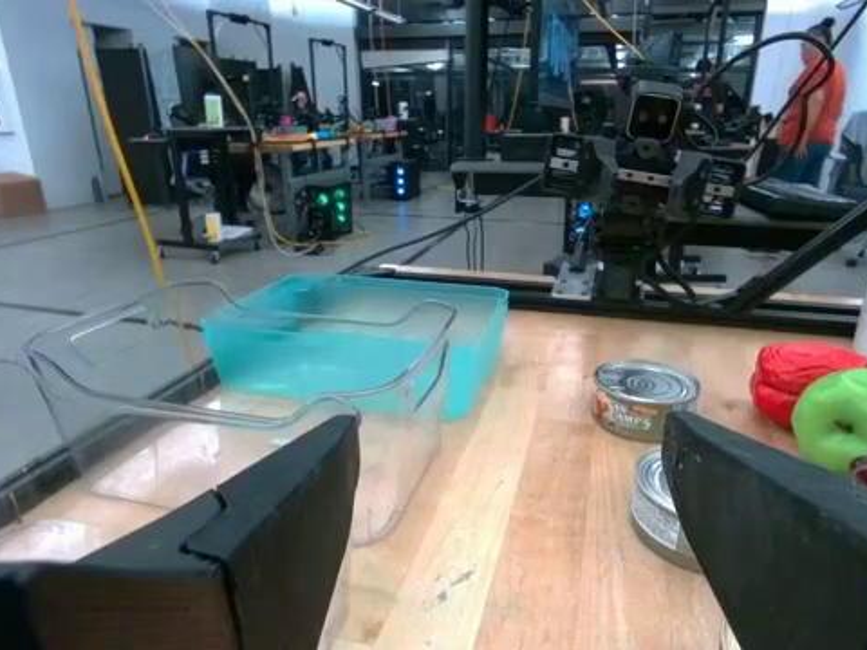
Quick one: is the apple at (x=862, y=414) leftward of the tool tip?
nope
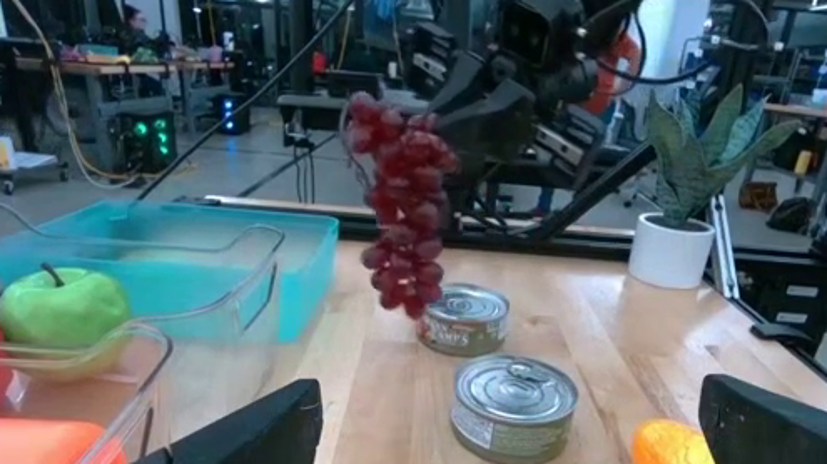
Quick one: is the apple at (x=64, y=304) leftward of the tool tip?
yep
